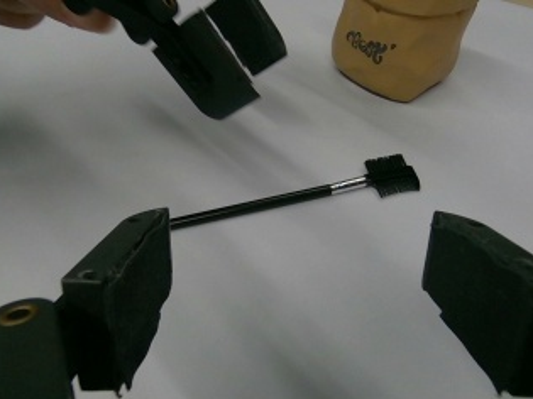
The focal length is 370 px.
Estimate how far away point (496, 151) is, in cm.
21.5
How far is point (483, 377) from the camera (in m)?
0.139
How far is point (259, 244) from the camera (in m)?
0.184
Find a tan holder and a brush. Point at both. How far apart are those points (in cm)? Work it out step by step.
Tan holder: at (398, 36), depth ≈ 21.7 cm
Brush: at (390, 176), depth ≈ 20.4 cm
Offset in the image plane ≈ 8.5 cm
Depth offset = 21.7 - 20.4 = 1.3 cm
Straight-line distance = sqrt(offset in the image plane^2 + depth offset^2) = sqrt(8.5^2 + 1.3^2) = 8.6 cm
